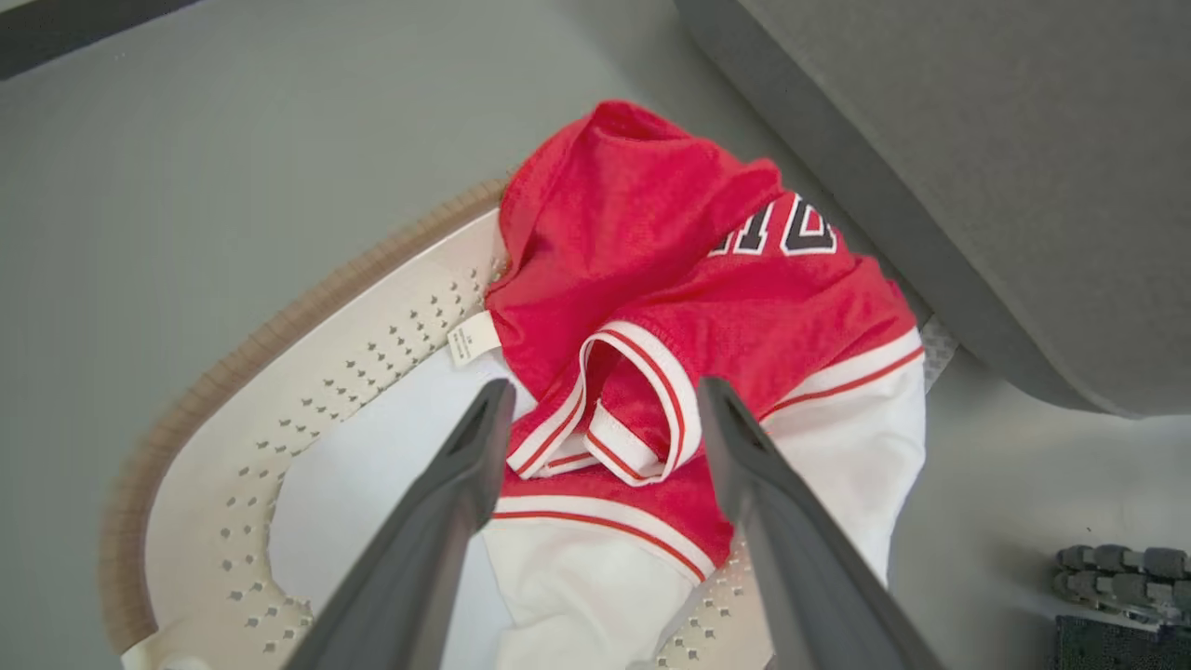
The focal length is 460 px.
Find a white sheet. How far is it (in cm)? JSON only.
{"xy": [372, 447], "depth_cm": 24.3}
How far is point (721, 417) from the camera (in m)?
0.092
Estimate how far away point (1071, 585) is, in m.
0.341
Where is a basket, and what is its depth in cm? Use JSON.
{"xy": [306, 372], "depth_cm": 18.8}
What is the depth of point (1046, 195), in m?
0.260
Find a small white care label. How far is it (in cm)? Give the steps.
Pixel: (472, 337)
Opposite edges: (450, 349), (494, 328)
Size in the image = √((494 − 450)² + (349 − 328)²) = 49 px
Actual size ≈ 2.8 cm
Depth = focal length × actual size ÷ size in the image = 460 × 2.8 ÷ 49 = 26.3 cm
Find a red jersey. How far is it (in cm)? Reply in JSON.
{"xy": [652, 233], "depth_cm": 21.3}
